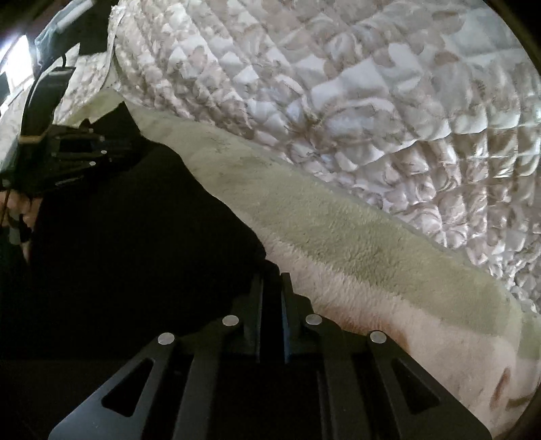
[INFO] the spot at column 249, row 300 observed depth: 9 cm
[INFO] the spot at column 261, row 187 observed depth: 17 cm
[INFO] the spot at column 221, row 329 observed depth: 7 cm
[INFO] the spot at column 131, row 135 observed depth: 20 cm
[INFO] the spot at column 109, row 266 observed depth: 10 cm
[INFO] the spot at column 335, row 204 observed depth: 16 cm
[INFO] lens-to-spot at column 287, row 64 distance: 15 cm
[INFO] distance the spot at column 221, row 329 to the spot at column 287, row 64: 21 cm
